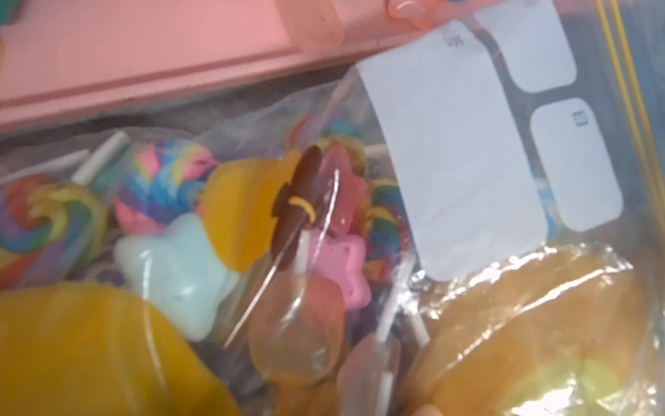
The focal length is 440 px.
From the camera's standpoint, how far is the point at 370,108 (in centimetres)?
9.6

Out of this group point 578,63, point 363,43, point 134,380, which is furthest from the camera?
point 363,43

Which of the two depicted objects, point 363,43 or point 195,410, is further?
point 363,43

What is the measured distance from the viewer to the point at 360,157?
0.093 m

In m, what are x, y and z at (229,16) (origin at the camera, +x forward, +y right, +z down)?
(0.132, -0.029, -0.051)

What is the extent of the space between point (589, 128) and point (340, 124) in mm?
61

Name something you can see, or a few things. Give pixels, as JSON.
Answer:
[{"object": "ziploc bag", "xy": [652, 314]}]

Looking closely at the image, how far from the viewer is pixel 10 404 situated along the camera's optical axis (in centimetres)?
8.0

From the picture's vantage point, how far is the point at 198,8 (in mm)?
130

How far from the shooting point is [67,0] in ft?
0.406

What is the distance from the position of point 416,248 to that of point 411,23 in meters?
0.082

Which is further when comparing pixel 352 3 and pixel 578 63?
pixel 352 3

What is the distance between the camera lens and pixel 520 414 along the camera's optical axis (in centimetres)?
9.3

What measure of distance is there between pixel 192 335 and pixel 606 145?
0.102 metres

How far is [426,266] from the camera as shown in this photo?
90 mm

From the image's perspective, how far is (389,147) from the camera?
94 mm

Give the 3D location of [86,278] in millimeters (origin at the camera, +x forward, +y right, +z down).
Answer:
(88, -45, 12)

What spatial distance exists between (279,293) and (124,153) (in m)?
0.047
